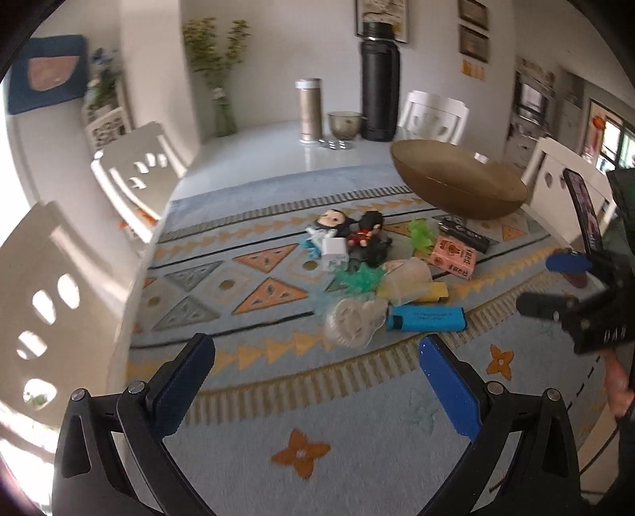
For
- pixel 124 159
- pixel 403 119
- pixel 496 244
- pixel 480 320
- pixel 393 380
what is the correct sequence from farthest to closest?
pixel 403 119
pixel 124 159
pixel 496 244
pixel 480 320
pixel 393 380

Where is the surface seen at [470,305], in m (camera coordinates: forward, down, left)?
(0.220, 0.043, -0.167)

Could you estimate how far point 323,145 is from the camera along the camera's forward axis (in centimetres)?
60.9

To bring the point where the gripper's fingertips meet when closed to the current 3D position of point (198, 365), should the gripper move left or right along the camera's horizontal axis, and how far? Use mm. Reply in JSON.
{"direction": "left", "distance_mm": 49}

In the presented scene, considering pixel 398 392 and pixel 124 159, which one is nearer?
pixel 398 392

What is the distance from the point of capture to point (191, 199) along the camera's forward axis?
1.348ft

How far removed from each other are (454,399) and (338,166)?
49.7cm

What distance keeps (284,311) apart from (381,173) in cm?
36.0

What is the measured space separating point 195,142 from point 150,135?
0.644ft

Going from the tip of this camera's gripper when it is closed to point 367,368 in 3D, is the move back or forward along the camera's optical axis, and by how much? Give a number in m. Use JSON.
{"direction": "forward", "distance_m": 0.054}

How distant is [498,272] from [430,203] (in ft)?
0.48

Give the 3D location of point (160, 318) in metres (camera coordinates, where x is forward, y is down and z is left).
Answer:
(0.224, 0.058, 0.169)

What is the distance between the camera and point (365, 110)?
23.52 inches

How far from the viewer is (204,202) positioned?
404 mm

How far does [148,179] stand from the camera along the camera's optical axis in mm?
556

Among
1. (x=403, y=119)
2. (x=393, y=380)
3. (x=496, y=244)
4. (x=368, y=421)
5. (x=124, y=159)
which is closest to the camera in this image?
(x=368, y=421)

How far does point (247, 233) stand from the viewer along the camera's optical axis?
0.32 m

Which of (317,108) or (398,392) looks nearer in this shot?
(398,392)

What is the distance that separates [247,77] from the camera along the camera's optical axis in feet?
2.40

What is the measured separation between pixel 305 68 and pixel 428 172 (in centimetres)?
75.6

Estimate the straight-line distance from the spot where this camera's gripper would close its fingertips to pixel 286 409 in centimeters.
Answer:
8.5

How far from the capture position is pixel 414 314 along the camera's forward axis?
0.21 m

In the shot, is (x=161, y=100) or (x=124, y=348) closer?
(x=124, y=348)

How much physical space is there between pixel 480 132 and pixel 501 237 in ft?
4.50

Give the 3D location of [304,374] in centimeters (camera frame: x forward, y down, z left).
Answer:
(18.4, 8.9, 0.8)

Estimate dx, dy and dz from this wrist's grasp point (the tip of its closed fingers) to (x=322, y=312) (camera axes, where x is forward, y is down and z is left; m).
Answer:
(0.098, 0.010, -0.007)

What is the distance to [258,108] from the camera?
838 millimetres
